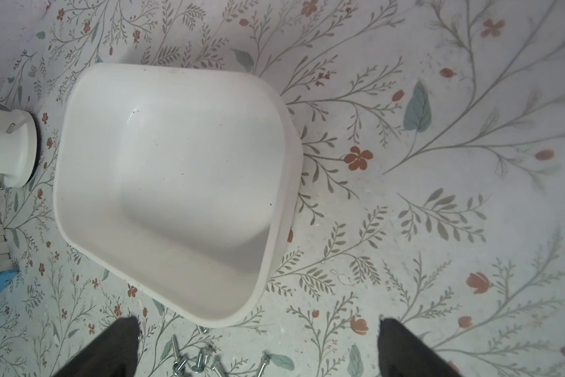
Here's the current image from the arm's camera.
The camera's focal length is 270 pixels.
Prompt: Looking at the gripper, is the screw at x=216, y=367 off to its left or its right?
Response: Left

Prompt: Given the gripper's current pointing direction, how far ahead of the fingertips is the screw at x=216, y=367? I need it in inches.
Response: About 3.5 inches

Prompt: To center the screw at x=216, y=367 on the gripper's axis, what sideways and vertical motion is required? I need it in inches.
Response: Left by 1.5 inches, down by 6.7 inches

